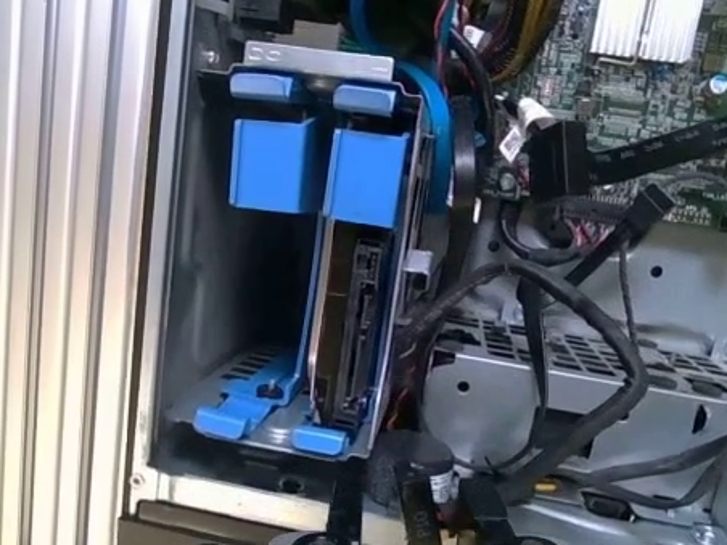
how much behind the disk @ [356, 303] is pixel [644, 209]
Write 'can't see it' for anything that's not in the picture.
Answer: 8.7 cm
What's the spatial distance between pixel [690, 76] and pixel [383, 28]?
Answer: 14.7 cm
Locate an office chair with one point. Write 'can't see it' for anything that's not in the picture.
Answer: can't see it
